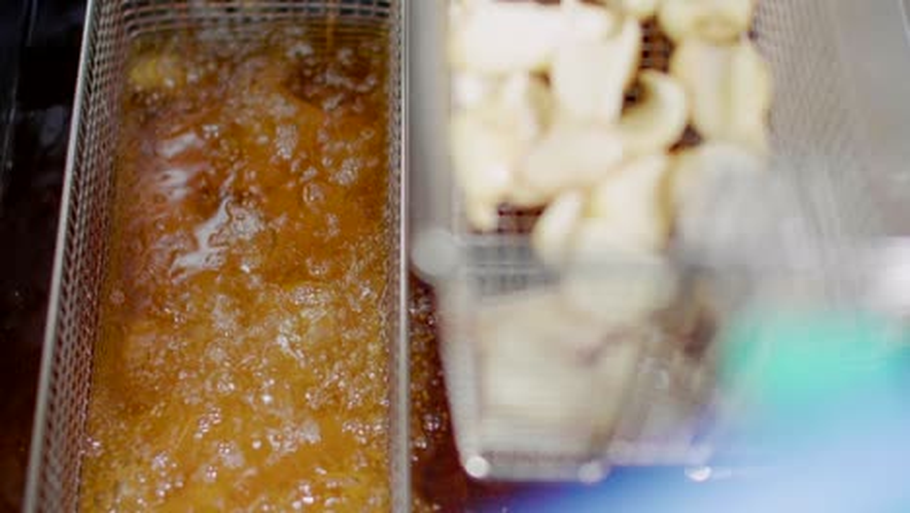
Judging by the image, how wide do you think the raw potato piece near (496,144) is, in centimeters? 3.0 cm
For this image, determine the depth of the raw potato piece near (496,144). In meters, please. 0.545 m
